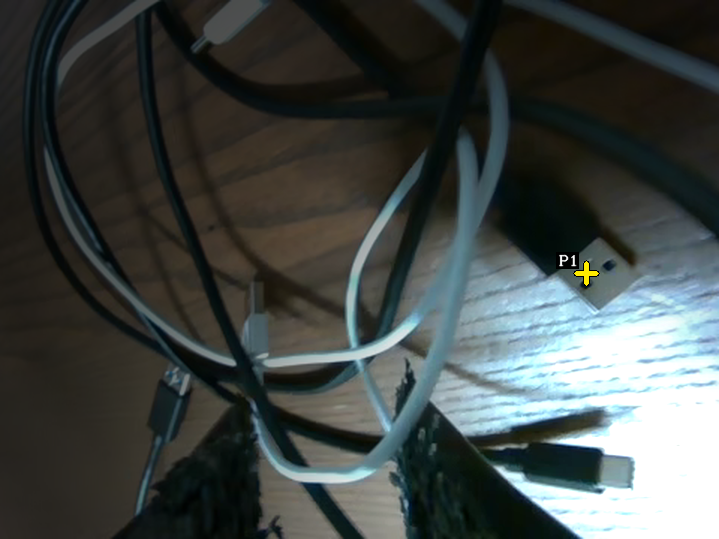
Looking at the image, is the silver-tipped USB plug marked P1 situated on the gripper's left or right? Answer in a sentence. To line up with the silver-tipped USB plug marked P1, the gripper must shift right.
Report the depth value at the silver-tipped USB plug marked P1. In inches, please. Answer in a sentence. In camera coordinates, the silver-tipped USB plug marked P1 has a depth of 4.3 inches.
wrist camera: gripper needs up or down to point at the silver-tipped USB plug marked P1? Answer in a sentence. For pointing at the silver-tipped USB plug marked P1, the required shift in the wrist image is up.
